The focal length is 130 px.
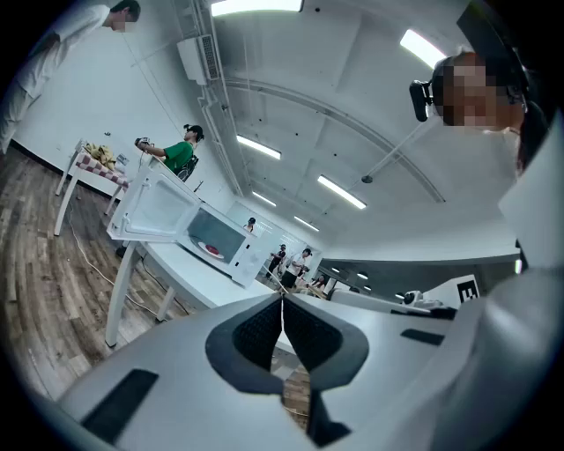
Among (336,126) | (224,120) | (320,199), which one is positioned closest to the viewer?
(336,126)

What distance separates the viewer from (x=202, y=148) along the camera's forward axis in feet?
10.35

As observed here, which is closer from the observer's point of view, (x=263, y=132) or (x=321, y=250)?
(x=263, y=132)

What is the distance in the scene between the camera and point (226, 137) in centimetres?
334.0

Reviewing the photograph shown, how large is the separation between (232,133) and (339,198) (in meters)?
3.83

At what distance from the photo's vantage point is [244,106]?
260.6 centimetres

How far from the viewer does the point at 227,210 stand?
577.6 centimetres

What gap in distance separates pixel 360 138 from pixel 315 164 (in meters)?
1.50

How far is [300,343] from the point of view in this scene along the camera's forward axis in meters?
0.08

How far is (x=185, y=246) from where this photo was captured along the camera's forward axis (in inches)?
21.65

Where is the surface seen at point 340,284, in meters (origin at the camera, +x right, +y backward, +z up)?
(1.283, -2.554, -1.225)

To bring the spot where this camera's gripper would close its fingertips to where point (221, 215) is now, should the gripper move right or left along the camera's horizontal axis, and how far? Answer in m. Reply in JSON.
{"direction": "left", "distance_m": 0.292}

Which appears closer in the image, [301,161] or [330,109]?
[330,109]

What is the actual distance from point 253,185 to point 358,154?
4.78 meters

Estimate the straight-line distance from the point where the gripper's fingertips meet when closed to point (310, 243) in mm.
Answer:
5788

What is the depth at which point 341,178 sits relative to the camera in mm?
3284

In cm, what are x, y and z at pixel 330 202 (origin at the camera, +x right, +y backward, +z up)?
(175.6, -448.1, 87.4)

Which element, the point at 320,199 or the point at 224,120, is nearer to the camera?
the point at 224,120

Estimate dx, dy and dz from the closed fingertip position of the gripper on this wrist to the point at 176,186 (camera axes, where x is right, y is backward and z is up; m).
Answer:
(-0.348, -0.249, 0.187)

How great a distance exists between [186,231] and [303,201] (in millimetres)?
5418

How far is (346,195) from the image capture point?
259.1cm

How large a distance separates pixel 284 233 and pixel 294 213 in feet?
3.50

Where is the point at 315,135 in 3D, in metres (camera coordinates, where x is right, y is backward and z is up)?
(0.801, -2.587, 2.072)

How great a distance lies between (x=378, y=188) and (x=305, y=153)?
206.4cm

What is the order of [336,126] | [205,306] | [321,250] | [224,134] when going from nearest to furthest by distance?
[205,306] < [336,126] < [224,134] < [321,250]

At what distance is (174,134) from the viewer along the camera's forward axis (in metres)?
2.16

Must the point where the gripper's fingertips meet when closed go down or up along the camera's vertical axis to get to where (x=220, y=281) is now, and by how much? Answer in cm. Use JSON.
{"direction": "down", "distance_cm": 18.1}
